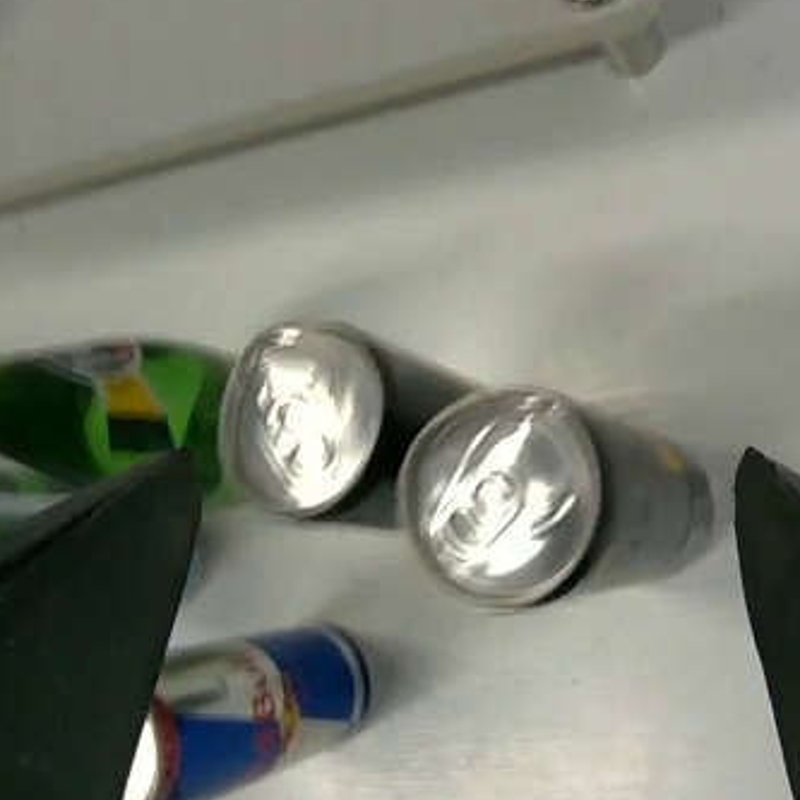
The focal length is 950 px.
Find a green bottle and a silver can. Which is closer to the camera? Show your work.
Green bottle: pixel (78, 414), depth ≈ 31.1 cm
Silver can: pixel (536, 498), depth ≈ 23.4 cm
Depths: 23.4 < 31.1
Closer: silver can
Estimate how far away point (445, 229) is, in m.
0.418
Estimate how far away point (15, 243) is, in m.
0.513
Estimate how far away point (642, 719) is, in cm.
35.7
